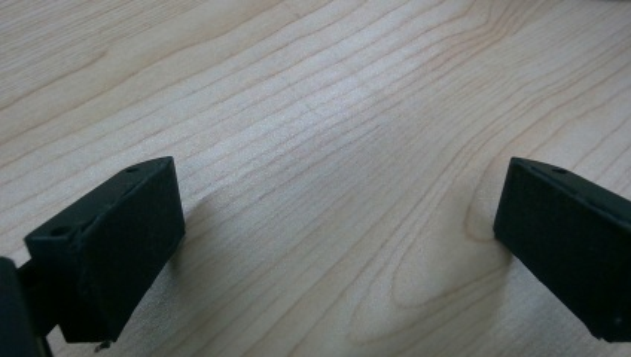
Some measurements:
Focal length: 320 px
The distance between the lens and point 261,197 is 3.9 in.
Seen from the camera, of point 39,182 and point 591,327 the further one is point 39,182.
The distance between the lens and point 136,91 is 4.4 in.
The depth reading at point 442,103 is 4.5 in.
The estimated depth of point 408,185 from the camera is 4.0 in.
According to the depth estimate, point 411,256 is 3.7 in from the camera.
